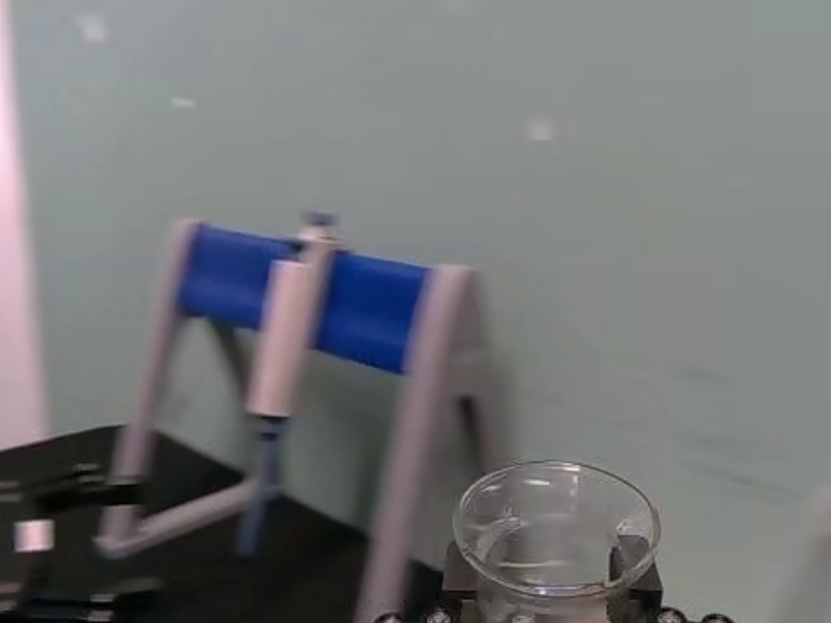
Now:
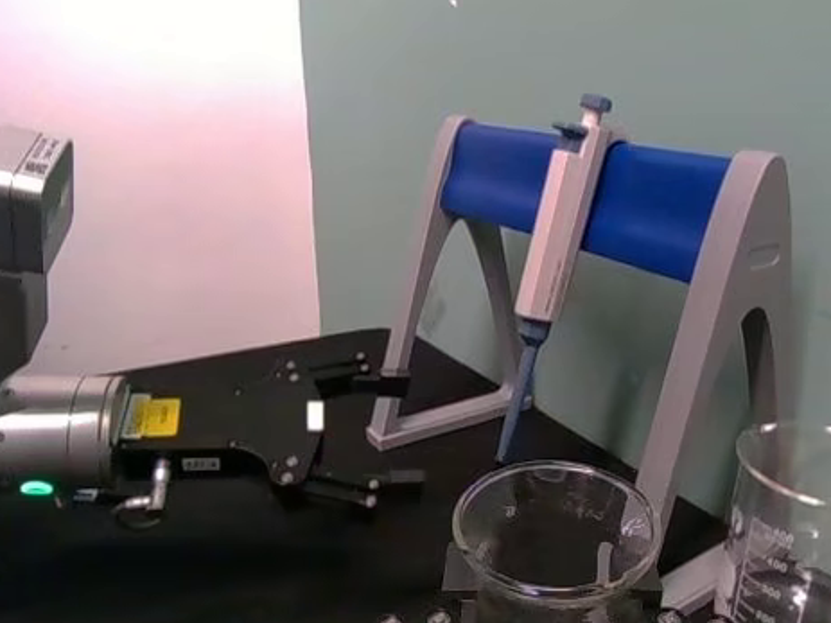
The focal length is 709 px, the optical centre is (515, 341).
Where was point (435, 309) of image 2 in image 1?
[178, 404]
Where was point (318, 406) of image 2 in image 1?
[33, 525]
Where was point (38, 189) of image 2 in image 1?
out of view
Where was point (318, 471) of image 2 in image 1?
[36, 593]
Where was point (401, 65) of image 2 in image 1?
[131, 159]
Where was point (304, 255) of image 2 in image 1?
[18, 352]
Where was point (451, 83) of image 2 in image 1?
[186, 181]
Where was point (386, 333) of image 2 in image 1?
[121, 432]
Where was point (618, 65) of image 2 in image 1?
[346, 177]
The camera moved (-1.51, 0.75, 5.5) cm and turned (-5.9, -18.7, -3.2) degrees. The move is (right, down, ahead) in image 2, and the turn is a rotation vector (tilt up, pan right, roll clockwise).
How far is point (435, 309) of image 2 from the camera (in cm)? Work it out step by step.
Match in image 1: (178, 404)
Lens distortion: small
Without the rotation = (178, 404) rotated by (5.9, 18.7, 3.2) degrees = (431, 317)
Parallax in y = 317 - 309 = 8 px, too small to triangulate
Depth ≈ 82.2 cm
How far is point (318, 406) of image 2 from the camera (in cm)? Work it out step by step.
Match in image 1: (33, 525)
Lens distortion: small
Without the rotation = (33, 525) rotated by (5.9, 18.7, 3.2) degrees = (318, 411)
Parallax in y = 411 - 406 = 5 px, too small to triangulate
Depth ≈ 37.5 cm
